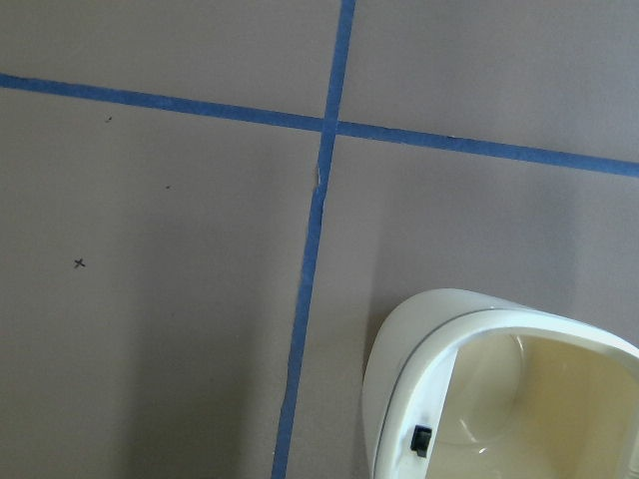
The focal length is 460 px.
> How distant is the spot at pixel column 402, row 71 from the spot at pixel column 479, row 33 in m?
About 0.062 metres
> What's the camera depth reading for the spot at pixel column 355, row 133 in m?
About 0.336 metres
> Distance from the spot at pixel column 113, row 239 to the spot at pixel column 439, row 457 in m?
About 0.286 metres
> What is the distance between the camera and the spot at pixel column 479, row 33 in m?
About 0.334 metres
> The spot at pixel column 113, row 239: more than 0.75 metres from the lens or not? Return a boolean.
False
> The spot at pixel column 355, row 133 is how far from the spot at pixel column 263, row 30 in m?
About 0.100 metres
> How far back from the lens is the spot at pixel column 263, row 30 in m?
About 0.335 metres
